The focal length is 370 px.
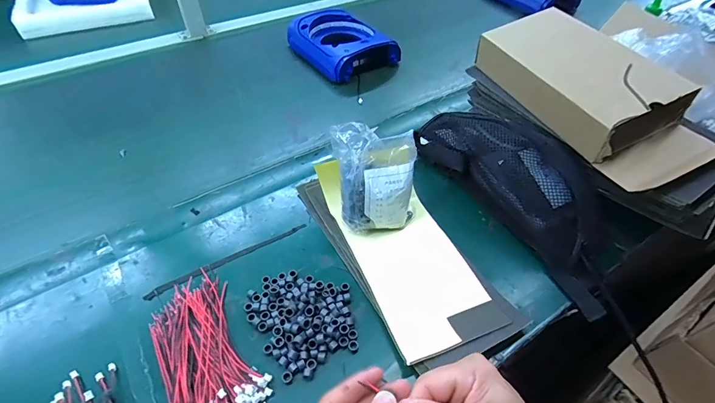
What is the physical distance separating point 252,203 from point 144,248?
14.3 cm

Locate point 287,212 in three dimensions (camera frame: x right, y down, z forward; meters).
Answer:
(-0.096, 0.015, 0.509)

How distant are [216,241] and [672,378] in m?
0.627

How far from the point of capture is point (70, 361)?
14.56 inches

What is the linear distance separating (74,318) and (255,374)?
0.707ft

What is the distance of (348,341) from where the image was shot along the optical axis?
38.0 cm

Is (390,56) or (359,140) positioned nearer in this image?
(359,140)

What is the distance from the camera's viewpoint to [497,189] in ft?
1.644

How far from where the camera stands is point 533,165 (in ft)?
1.458

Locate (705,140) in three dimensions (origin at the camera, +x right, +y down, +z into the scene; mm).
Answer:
(390, -68, 415)

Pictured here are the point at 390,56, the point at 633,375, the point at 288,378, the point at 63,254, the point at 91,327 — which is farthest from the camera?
the point at 390,56

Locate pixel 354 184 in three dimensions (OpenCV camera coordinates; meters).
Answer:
(-0.004, -0.020, 0.432)

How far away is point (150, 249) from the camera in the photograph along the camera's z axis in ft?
1.516

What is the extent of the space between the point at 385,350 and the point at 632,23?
664 millimetres

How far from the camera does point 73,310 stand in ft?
1.337

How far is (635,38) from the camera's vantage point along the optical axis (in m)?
0.517

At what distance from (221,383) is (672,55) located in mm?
621

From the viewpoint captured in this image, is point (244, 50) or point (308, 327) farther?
point (244, 50)

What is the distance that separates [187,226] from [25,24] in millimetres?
711

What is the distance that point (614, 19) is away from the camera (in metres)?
0.644

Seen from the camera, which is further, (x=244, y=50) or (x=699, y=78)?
(x=244, y=50)

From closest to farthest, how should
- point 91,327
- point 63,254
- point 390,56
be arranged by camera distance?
point 91,327
point 63,254
point 390,56

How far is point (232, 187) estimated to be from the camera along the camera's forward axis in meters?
0.542
